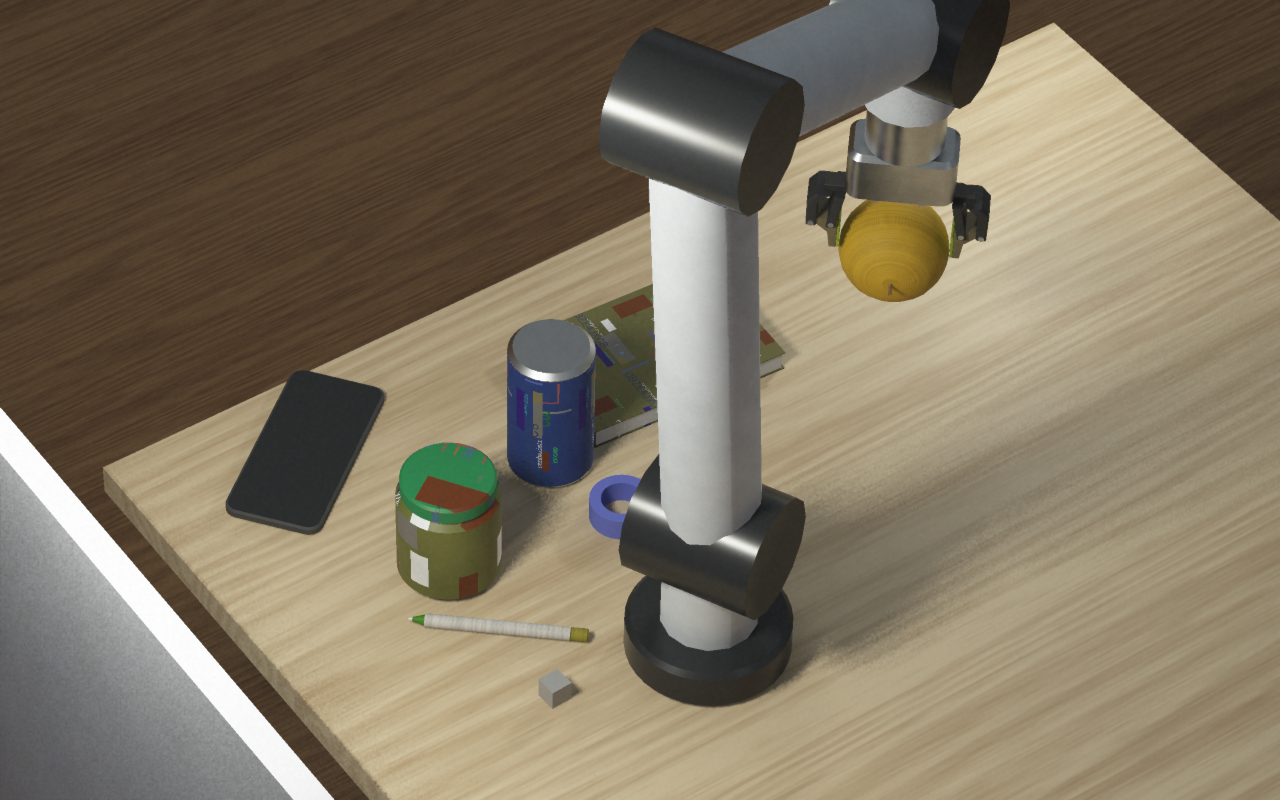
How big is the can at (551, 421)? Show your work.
Actual size ≈ 13.3 cm
Opposite edges: (551, 319), (551, 487)
Size in the image = 487 - 319 = 168 px
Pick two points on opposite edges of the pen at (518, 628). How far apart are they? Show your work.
Actual size ≈ 13.4 cm
Opposite edges: (408, 618), (588, 635)
Size in the image = sqrt((588 - 408)^2 + (635 - 618)^2) = 181 px
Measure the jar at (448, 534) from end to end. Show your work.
Actual size ≈ 11.6 cm
Opposite edges: (448, 443), (448, 599)
Size in the image = 599 - 443 = 156 px
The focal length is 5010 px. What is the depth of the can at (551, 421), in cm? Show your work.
Distance = focal length * actual size / size in the image = 5010 * 13.3 / 168 = 396.6 cm
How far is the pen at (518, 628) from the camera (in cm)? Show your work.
Distance = focal length * actual size / size in the image = 5010 * 13.4 / 181 = 370.9 cm
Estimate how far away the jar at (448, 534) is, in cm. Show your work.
Distance = focal length * actual size / size in the image = 5010 * 11.6 / 156 = 372.5 cm
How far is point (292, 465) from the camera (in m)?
3.798
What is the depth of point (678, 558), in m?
3.567
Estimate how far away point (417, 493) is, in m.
3.657
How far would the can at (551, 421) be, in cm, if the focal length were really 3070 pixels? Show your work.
Distance = focal length * actual size / size in the image = 3070 * 13.3 / 168 = 243.0 cm
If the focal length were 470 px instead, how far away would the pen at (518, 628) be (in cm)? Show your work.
Distance = focal length * actual size / size in the image = 470 * 13.4 / 181 = 34.8 cm
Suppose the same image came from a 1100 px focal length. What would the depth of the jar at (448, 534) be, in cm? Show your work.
Distance = focal length * actual size / size in the image = 1100 * 11.6 / 156 = 81.8 cm
